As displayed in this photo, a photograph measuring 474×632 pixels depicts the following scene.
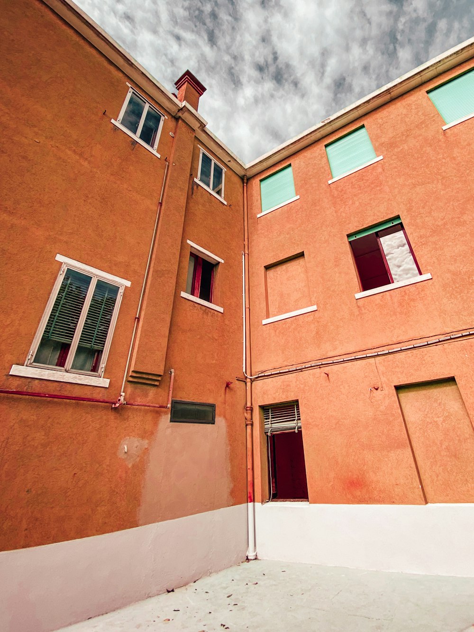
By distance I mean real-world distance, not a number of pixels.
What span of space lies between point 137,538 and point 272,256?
7.71 m

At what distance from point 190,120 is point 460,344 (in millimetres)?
9787

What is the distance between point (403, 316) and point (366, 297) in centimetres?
94

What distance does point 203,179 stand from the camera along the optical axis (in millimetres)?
9820

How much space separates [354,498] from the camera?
5910mm

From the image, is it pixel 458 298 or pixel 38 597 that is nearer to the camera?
pixel 38 597

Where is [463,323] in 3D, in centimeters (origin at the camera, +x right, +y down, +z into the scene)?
(450, 15, 593)

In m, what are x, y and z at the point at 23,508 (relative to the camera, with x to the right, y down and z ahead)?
(-2.97, 2.69, 4.16)

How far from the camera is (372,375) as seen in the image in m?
6.46

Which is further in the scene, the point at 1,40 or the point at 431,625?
the point at 1,40

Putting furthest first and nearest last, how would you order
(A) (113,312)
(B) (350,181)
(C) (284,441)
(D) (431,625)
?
(C) (284,441), (B) (350,181), (A) (113,312), (D) (431,625)

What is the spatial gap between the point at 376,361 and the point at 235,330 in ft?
12.3

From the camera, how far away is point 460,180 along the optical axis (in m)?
7.07

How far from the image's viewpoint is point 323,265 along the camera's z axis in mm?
8164

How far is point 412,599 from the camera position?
4.03 meters

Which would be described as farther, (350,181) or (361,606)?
(350,181)

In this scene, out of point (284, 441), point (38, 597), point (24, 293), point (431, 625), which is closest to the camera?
point (431, 625)

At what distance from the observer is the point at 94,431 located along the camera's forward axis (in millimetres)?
5082

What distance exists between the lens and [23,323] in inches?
192

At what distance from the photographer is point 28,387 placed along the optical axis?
182 inches

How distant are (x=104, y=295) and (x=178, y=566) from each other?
5.22 m

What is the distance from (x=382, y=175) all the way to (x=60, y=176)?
8044 millimetres

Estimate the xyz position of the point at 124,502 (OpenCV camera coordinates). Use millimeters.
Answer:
(-1916, 3178, 5070)
